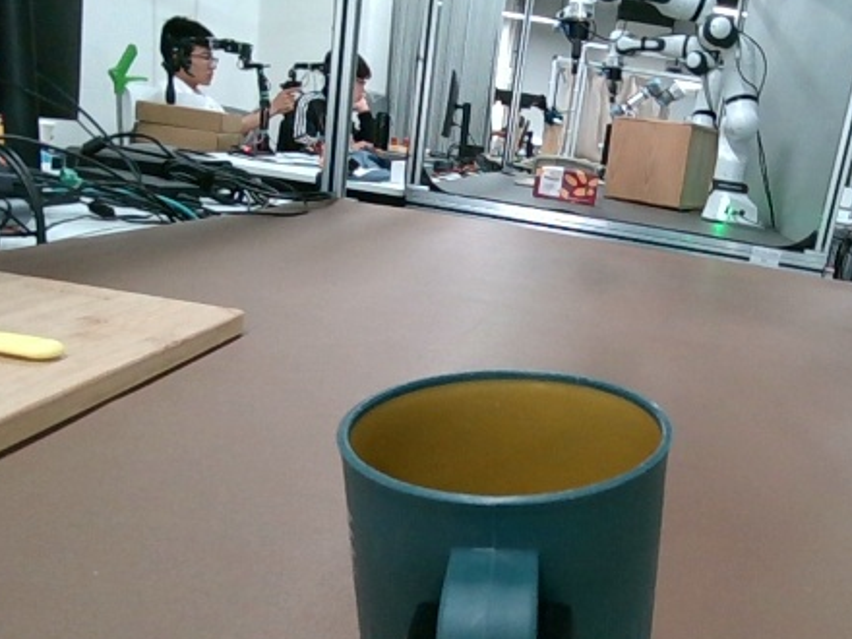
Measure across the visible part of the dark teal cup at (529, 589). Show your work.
Actual span: about 6.6 cm
Edges: (359, 609), (655, 576)
Span in the image = sqrt((655 - 359)^2 + (609 - 576)^2) = 298 px
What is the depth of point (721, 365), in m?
0.684
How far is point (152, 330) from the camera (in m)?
0.476
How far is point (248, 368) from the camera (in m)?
0.484
